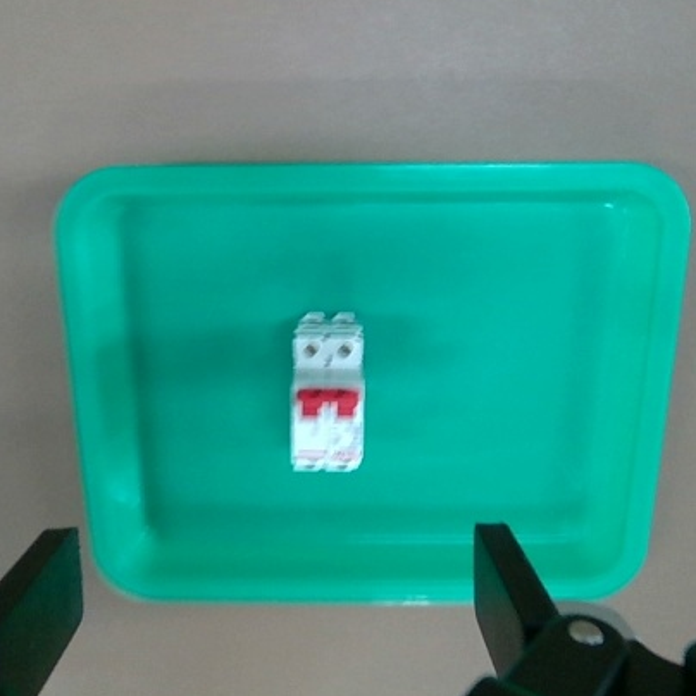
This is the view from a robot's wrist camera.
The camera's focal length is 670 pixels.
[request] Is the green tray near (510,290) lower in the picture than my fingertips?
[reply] no
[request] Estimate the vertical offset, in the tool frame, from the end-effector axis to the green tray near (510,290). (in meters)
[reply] 0.04 meters up
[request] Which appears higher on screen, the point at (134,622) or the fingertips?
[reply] the fingertips
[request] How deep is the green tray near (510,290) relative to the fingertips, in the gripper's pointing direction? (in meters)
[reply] 0.22 meters
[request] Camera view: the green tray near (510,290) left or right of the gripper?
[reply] right
